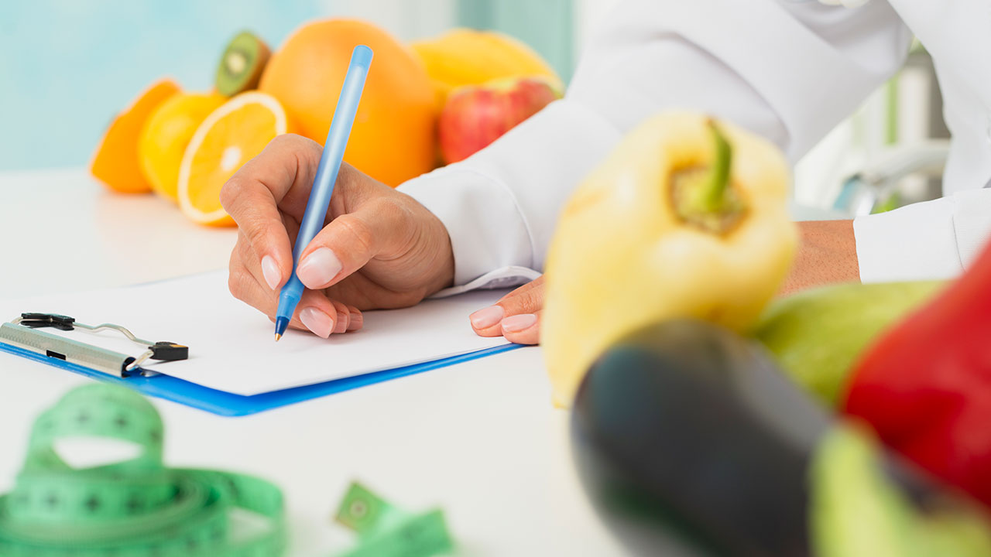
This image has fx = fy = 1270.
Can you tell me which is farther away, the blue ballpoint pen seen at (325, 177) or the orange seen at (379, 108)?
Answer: orange
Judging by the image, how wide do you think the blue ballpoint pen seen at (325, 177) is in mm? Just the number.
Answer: 9
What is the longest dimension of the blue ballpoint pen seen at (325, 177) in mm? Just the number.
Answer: 145
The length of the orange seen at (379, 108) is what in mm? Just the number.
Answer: 137
